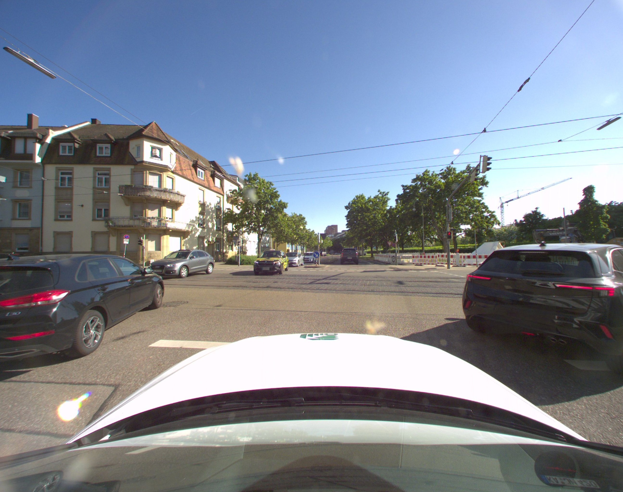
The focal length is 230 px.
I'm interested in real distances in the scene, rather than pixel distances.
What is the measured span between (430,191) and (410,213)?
429 centimetres

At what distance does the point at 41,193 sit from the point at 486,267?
3853 cm

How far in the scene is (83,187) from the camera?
2497cm

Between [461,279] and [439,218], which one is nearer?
[461,279]

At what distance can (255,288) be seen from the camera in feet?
29.0

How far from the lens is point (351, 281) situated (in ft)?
34.1

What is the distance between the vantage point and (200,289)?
8.82 metres

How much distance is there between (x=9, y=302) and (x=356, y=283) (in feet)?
28.5

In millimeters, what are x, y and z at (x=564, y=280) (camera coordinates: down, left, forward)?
(421, -2931, 2752)

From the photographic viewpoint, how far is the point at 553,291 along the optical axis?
282 centimetres

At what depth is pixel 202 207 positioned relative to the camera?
33.7 metres

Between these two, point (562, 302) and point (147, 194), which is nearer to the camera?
point (562, 302)

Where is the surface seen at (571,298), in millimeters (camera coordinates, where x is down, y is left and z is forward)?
(618, -2985, 2719)

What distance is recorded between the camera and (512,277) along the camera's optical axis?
315cm

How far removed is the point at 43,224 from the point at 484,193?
54644 millimetres

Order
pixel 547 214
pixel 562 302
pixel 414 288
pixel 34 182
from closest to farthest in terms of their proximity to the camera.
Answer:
pixel 562 302, pixel 414 288, pixel 34 182, pixel 547 214

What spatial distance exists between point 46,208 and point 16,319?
3358cm

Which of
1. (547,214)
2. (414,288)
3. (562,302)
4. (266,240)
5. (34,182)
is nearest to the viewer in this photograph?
(562,302)

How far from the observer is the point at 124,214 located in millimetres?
25187

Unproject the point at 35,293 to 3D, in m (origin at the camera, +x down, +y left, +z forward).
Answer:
(0.60, 3.44, 2.86)

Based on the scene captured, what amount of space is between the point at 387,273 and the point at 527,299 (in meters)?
11.4

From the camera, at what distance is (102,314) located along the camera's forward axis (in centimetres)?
372
